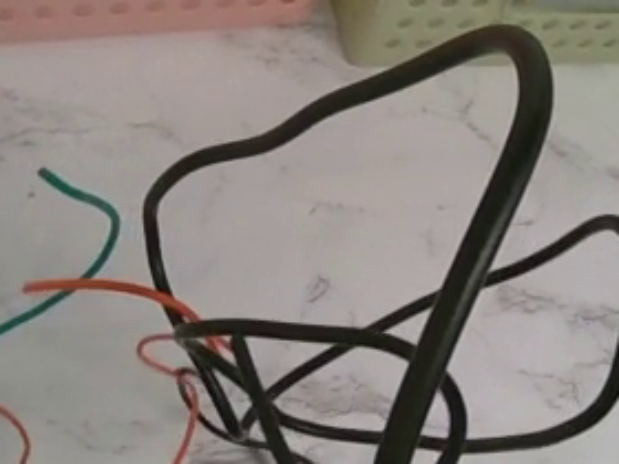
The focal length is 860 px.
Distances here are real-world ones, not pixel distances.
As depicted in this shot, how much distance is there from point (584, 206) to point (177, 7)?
0.679 ft

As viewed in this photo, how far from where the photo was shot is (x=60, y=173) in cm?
35.1

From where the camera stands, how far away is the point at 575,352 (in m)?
0.372

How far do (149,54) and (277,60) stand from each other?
5.7cm

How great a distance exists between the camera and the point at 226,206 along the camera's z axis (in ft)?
1.188

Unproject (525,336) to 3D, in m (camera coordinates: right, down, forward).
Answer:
(0.094, 0.046, 0.369)

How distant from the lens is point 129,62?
379mm

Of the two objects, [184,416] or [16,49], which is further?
[16,49]

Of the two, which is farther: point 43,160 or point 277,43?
point 277,43

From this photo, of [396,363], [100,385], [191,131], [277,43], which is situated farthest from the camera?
[277,43]

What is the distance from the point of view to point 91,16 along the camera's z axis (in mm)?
360

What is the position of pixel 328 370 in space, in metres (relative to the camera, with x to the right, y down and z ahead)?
(0.008, 0.055, 0.342)

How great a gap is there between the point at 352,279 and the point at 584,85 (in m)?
0.175

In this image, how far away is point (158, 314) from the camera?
1.098ft

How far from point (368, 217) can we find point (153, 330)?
0.105 meters

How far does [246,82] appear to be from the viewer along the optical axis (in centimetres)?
39.0

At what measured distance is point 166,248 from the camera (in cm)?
34.7

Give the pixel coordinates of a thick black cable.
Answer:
(487,224)
